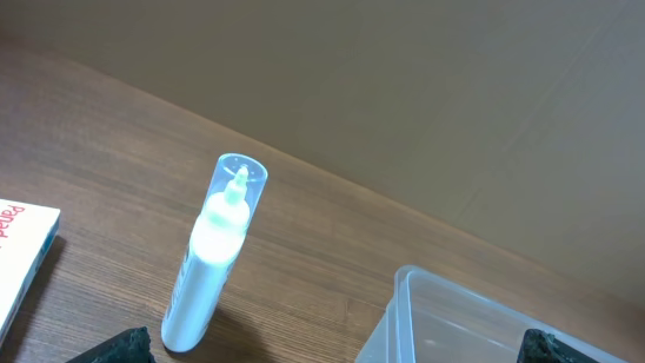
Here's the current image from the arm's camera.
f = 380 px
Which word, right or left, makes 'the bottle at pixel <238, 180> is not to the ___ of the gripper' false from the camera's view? left
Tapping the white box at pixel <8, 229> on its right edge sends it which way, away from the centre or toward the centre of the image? away from the centre
